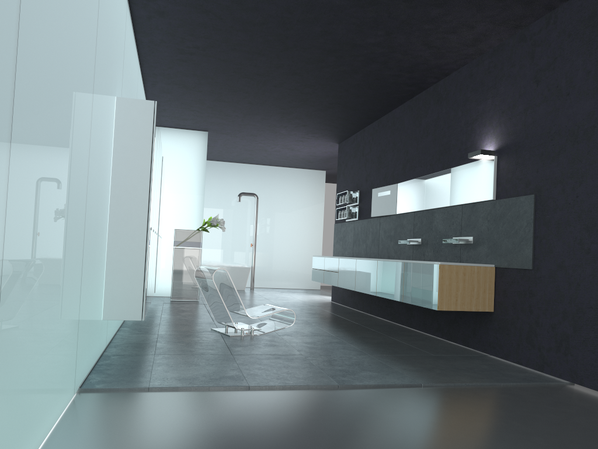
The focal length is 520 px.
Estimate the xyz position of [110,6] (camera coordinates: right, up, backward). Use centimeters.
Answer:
(-161, 196, -442)

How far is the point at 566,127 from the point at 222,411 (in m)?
4.24

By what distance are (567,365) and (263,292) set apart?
32.9ft

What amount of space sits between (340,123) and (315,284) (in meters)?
6.88

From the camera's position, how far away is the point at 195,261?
35.7 ft

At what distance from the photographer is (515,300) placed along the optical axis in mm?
5774

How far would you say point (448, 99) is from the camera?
747 centimetres

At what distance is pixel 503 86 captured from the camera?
20.4 ft

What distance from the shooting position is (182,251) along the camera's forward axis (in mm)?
10819

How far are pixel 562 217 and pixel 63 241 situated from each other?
14.9 ft

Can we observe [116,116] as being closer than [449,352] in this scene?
Yes

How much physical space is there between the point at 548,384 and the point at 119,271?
169 inches

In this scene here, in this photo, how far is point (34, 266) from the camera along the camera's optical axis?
8.08 ft

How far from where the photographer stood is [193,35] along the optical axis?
656 centimetres

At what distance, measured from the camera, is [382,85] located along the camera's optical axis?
319 inches

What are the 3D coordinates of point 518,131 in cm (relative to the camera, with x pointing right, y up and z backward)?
(250, 119, -590)

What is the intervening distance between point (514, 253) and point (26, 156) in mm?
5103

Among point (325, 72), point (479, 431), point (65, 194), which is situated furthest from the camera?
point (325, 72)

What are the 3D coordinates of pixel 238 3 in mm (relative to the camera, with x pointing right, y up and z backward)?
(-657, 2527, -5631)

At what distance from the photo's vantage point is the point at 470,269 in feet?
20.0

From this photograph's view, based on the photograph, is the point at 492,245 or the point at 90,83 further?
the point at 492,245

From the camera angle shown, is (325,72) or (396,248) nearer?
(325,72)

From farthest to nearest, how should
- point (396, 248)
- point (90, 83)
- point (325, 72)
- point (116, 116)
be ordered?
point (396, 248) → point (325, 72) → point (116, 116) → point (90, 83)
